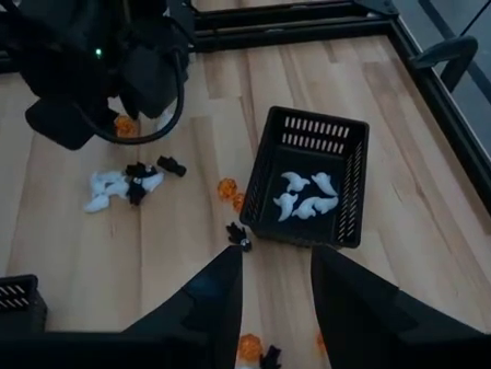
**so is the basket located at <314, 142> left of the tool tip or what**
no

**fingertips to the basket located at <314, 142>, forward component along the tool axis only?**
around 33 cm

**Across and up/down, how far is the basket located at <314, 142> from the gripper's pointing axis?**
8 cm to the right; 3 cm down

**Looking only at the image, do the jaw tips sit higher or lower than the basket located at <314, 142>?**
lower

